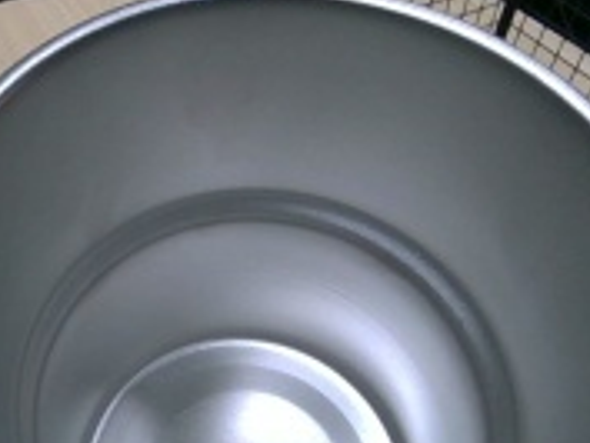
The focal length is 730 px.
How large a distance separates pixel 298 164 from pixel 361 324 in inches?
1.16

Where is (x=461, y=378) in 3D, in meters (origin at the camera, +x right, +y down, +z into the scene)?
(0.023, 0.022, 0.106)

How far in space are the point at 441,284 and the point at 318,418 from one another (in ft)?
0.107

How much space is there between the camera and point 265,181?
110 millimetres

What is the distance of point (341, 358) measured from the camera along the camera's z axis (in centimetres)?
12.4

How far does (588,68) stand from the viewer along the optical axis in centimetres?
49.4

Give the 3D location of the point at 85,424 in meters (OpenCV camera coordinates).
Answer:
(-0.033, 0.032, 0.109)

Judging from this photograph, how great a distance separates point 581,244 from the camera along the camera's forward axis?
0.090 metres

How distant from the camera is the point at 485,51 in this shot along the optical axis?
93mm

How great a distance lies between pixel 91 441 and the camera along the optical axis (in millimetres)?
110

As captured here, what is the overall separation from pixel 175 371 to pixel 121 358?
1.1 cm

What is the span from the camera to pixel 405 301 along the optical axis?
0.374 ft

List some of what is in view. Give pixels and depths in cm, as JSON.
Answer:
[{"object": "shiny steel cup", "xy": [291, 334], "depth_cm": 12.5}]

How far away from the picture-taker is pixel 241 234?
0.116 m

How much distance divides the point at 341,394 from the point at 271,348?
1.4 centimetres
